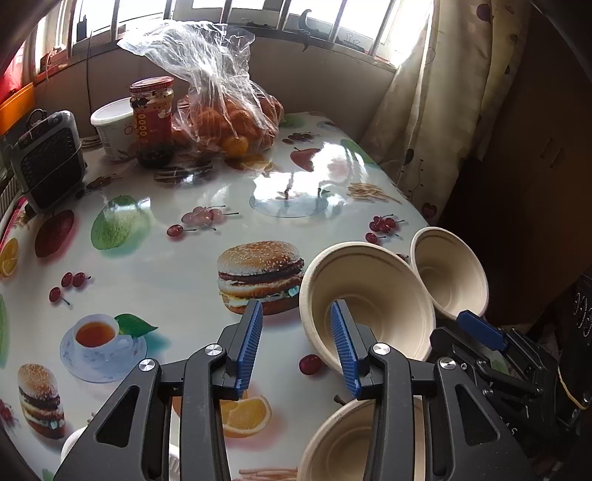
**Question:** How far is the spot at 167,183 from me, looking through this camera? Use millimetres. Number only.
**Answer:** 271

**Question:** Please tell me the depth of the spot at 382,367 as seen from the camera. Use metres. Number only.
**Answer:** 0.069

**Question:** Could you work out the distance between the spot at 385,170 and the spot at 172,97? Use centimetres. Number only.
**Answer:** 61.8

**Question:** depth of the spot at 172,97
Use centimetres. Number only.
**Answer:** 23.3

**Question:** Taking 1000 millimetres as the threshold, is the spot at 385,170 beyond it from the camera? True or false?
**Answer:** false

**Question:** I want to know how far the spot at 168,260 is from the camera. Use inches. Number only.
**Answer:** 8.2

